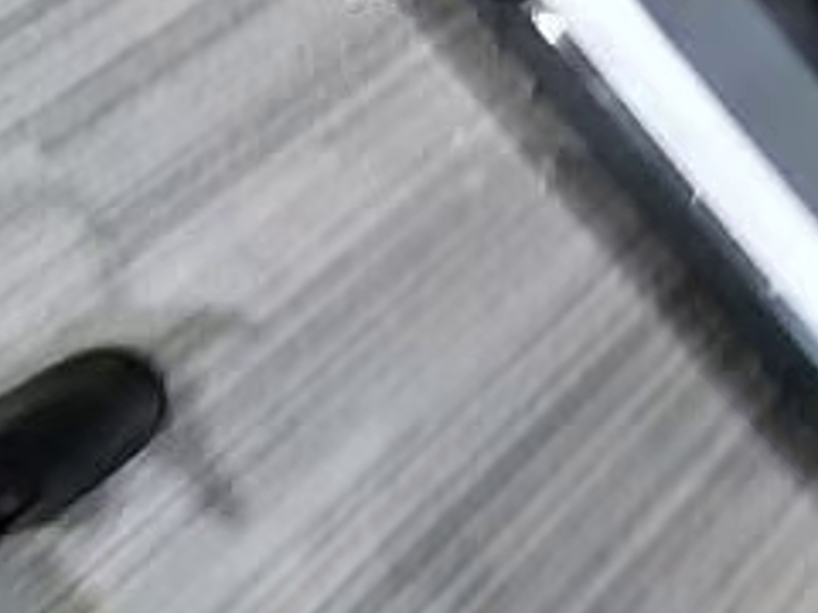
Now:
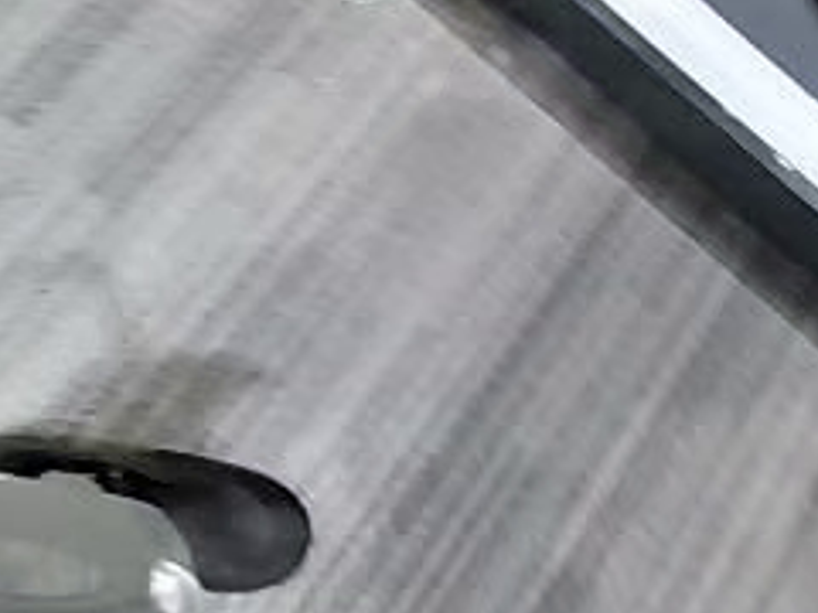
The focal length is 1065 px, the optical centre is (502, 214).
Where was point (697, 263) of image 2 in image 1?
[708, 409]
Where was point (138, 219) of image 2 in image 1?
[146, 266]
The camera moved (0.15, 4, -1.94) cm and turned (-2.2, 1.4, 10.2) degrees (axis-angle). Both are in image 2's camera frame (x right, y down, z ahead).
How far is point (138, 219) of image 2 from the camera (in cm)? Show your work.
Same point in image 1: (146, 266)
Lens distortion: small
With the camera's turn undone = (146, 266) rotated by (2.2, -1.4, -10.2) degrees = (129, 290)
Disparity in y = 290 - 219 = 71 px
Pixels from centre = 290 - 214 = 76 px
Depth = (focal length * move down - pixels from centre * move ahead) / disparity = (1065 * 4 - 76 * (-1.94)) / 71 = (4260 - (-147.44)) / 71 = 4407.44 / 71 = 62.1 cm
